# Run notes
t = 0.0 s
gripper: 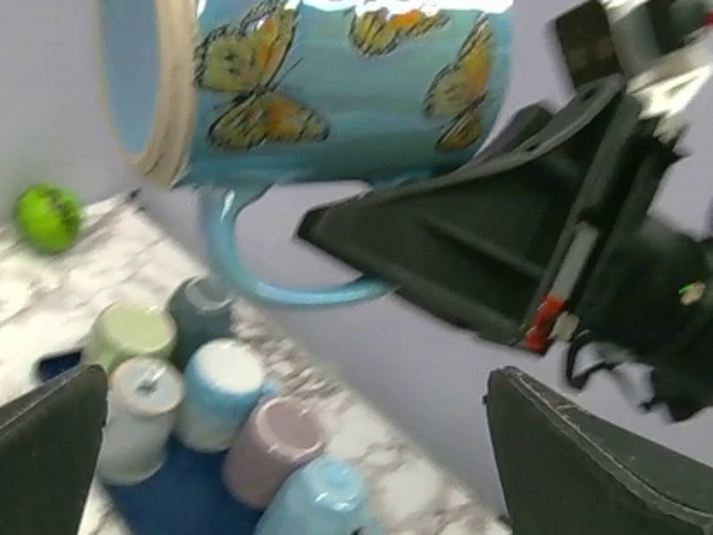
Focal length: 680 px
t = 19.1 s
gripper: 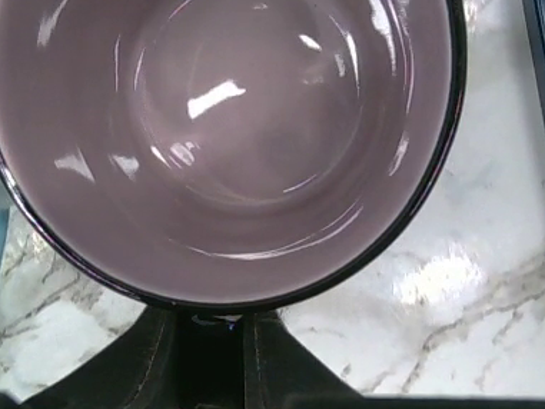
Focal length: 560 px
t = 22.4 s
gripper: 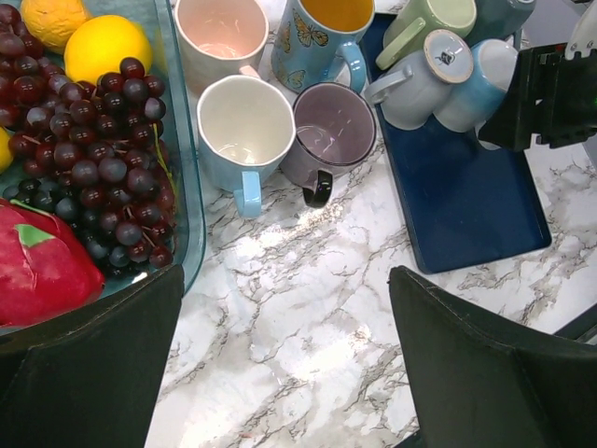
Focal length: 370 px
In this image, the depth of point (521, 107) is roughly 37.3 centimeters.
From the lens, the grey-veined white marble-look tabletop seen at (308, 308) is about 40.0 centimeters away.
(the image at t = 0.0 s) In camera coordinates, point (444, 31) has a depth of 20.6 centimeters.
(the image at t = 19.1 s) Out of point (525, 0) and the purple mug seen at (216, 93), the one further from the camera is point (525, 0).
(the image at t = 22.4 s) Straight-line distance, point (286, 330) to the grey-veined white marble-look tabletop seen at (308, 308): 3.3 centimeters.
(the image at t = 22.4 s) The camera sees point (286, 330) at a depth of 38.8 centimeters.
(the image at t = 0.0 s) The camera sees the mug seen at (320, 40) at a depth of 18.5 centimeters.
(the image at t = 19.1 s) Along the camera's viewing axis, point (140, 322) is 11.2 centimeters out.
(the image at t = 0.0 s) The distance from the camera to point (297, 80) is 18.5 centimeters.
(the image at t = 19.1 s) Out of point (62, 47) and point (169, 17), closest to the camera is point (62, 47).
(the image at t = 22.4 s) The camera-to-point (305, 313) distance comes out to 39.8 centimeters.
